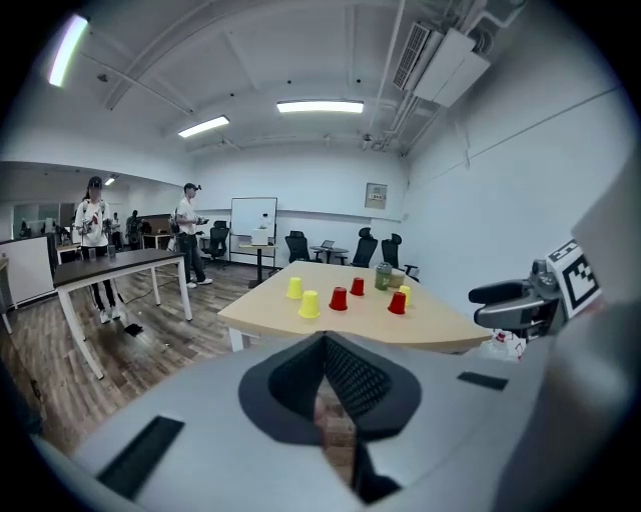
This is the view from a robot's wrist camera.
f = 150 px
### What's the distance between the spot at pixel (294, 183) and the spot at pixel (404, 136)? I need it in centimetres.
~252.3 centimetres

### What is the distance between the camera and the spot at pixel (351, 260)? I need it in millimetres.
Around 3416 millimetres.

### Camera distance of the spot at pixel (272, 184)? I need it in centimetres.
Depth: 329.0 centimetres.

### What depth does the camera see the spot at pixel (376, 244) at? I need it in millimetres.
The camera is 2310 millimetres from the spot at pixel (376, 244).

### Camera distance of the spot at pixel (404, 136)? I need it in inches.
Its depth is about 89.8 inches.

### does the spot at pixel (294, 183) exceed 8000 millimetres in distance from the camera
no

